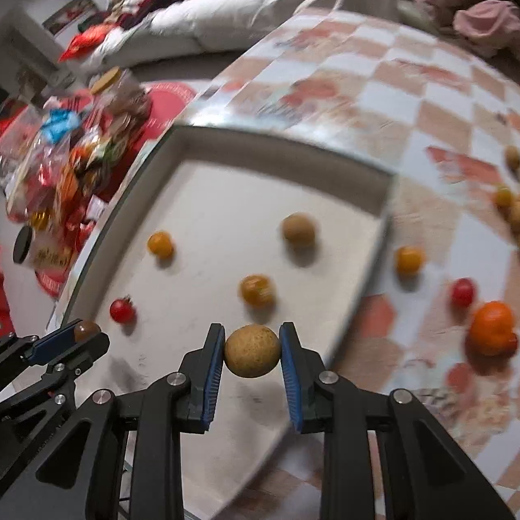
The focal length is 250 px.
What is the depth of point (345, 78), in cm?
21.0
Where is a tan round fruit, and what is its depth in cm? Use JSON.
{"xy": [298, 227], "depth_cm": 16.0}
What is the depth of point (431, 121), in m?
0.17
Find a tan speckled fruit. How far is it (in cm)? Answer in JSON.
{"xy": [253, 349], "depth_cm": 10.1}
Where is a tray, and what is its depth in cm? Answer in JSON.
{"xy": [221, 189], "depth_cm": 20.9}
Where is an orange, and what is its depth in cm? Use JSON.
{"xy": [409, 256], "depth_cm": 13.9}
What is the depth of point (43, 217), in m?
0.51
